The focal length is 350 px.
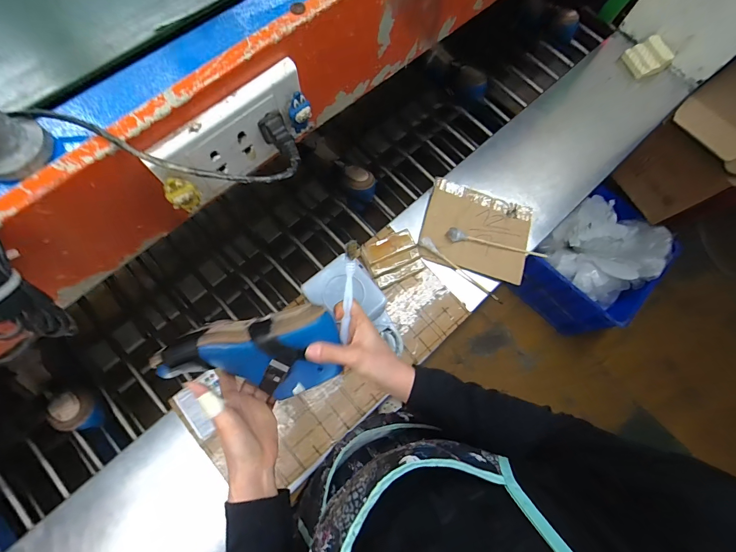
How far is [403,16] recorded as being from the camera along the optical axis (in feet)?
0.97

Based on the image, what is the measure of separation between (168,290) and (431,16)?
97.5 centimetres

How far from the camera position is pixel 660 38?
826mm

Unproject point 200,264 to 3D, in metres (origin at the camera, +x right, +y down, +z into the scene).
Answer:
(-0.490, -0.034, 1.022)

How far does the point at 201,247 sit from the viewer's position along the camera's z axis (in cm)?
100.6

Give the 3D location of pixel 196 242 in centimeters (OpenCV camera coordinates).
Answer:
(-49.1, -9.5, 99.9)

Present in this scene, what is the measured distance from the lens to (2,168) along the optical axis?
18.2 centimetres

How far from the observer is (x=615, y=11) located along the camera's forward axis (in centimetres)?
87.9

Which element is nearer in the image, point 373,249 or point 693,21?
point 373,249

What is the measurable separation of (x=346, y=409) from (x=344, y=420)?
18mm

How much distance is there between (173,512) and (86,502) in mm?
135

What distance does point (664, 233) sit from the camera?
4.113ft

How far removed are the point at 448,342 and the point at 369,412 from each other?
0.97 meters

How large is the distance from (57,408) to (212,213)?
57.9 cm

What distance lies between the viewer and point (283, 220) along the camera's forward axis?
1.05 metres

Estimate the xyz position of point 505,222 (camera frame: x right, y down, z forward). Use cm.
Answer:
(28.0, -10.9, 71.2)

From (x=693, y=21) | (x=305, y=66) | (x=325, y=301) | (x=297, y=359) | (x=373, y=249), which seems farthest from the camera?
(x=693, y=21)

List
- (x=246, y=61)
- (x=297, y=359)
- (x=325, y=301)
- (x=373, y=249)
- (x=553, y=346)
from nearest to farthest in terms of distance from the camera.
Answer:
(x=246, y=61), (x=297, y=359), (x=325, y=301), (x=373, y=249), (x=553, y=346)

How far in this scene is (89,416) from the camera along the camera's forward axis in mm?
581

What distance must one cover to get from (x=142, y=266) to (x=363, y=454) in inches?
32.81

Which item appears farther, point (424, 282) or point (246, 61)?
point (424, 282)

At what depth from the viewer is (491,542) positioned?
0.20m

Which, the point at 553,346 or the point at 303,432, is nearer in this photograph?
the point at 303,432
